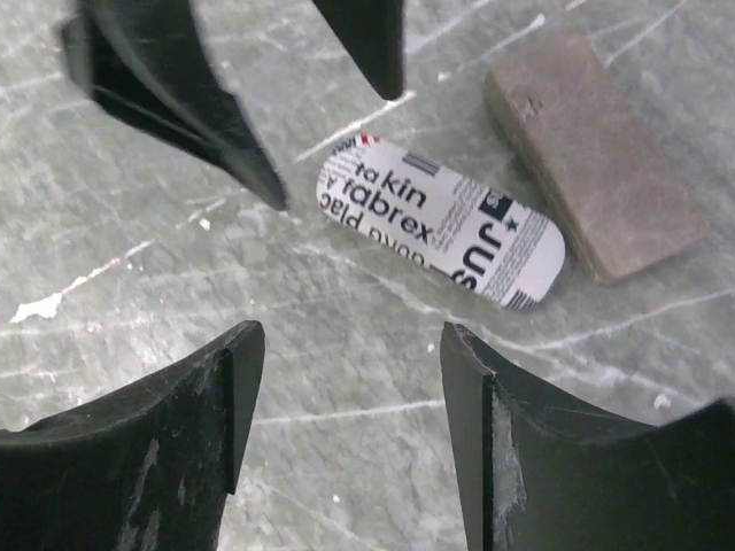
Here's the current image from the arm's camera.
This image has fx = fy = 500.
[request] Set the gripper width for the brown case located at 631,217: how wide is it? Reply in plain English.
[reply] 6.9cm wide.
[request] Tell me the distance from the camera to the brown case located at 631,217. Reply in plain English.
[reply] Approximately 29.1cm.
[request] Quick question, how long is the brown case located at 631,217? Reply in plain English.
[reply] Roughly 15.9cm.
